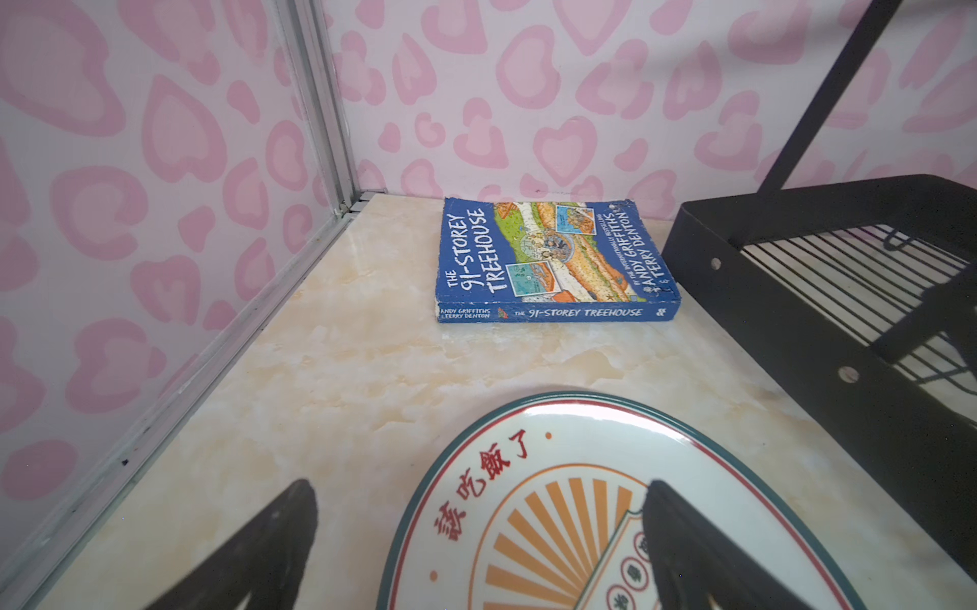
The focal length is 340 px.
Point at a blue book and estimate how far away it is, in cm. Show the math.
Pixel: (530, 261)
Edge pixels: (439, 260), (661, 260)
Size in pixels = 661 - 439 = 222 px
True size ~ 19.5 cm
Depth = focal length * true size / size in pixels = 340 * 19.5 / 222 = 29.9 cm
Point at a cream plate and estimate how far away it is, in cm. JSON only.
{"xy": [520, 528], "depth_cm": 17.5}
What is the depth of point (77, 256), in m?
0.224
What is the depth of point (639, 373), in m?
0.249
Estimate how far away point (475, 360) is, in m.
0.258
